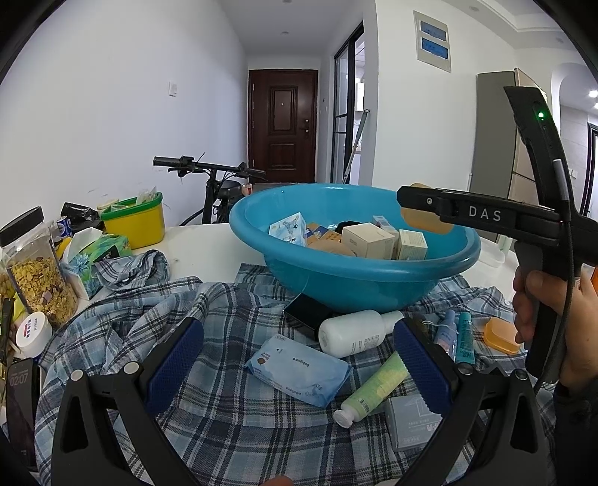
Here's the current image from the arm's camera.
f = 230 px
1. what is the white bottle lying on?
It's lying on the plaid cloth.
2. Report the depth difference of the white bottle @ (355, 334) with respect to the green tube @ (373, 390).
About 3.9 centimeters.
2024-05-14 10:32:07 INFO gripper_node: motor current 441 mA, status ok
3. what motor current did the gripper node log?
The gripper node logged a motor current of 441 mA.
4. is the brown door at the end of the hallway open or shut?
shut
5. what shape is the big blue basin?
It's a wide round bowl shape.
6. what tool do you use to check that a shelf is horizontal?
a spirit level
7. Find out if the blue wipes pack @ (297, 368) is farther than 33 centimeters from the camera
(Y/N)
N.
